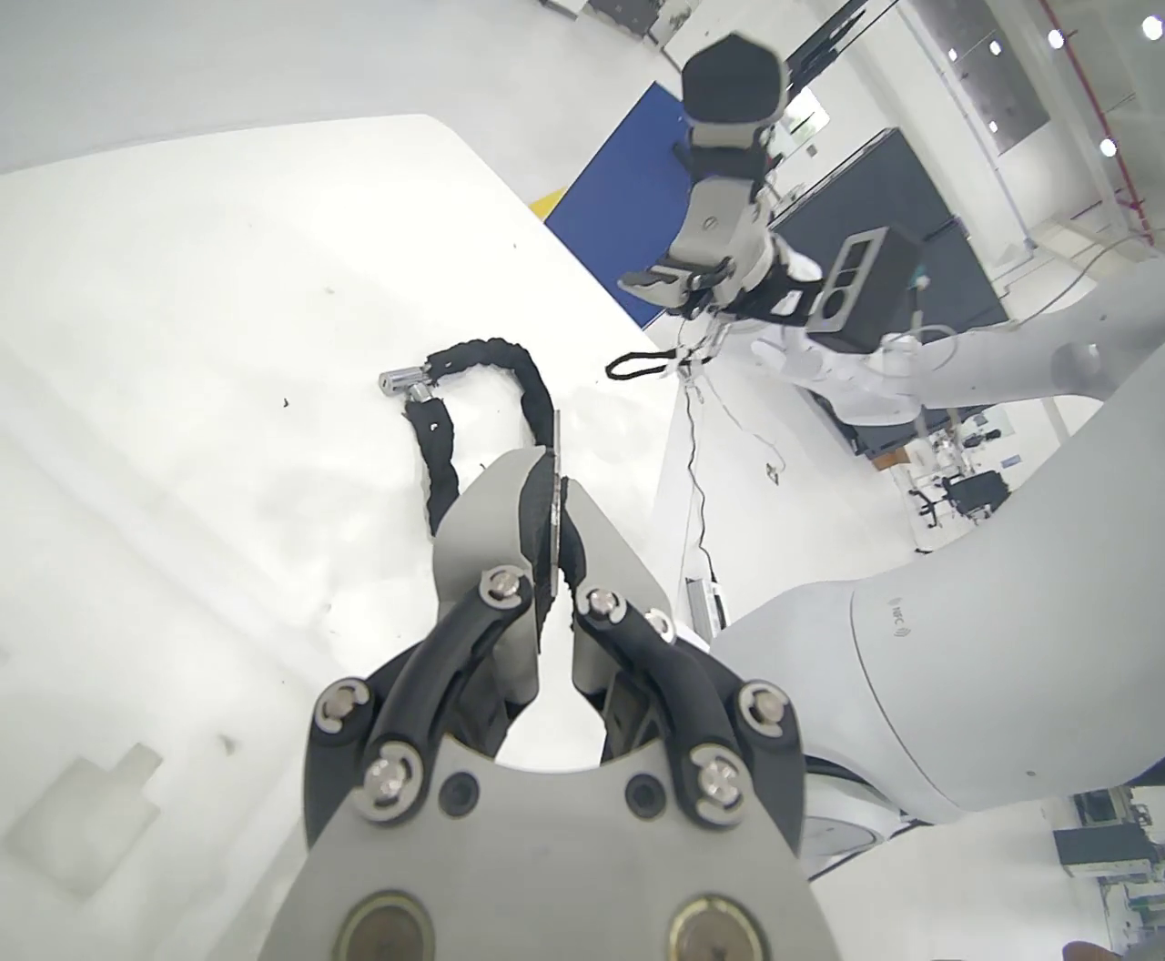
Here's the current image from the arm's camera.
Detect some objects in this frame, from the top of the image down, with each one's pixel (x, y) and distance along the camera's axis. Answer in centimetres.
1. black partition panel: [885, 183]; 301.2 cm
2. blue panel: [625, 208]; 110.1 cm

